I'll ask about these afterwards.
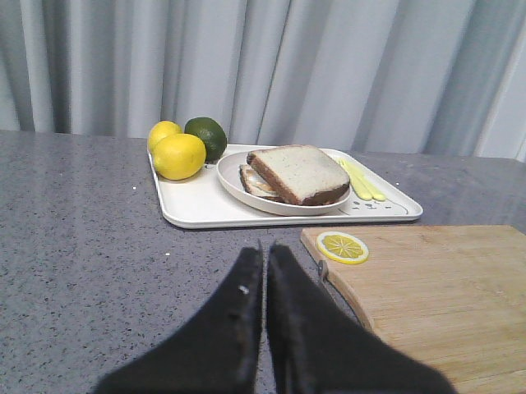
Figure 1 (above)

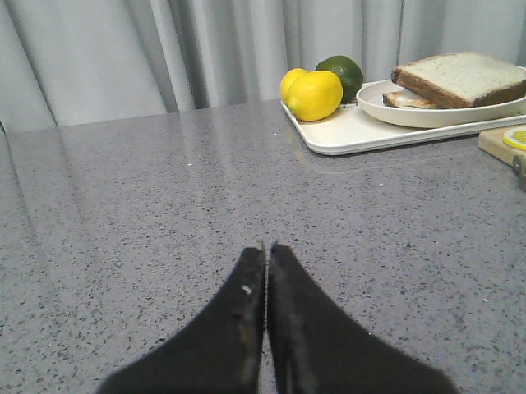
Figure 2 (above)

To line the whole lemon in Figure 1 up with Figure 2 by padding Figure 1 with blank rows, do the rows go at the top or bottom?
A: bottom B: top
A

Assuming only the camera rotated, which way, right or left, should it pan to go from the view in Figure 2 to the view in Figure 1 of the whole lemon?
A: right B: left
A

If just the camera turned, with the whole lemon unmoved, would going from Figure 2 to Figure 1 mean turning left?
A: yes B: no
B

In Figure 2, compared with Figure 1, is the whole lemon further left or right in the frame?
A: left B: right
B

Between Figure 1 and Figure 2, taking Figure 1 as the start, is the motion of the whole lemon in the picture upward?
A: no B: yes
B

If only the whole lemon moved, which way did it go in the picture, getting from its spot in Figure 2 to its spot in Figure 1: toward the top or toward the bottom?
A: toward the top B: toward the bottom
B

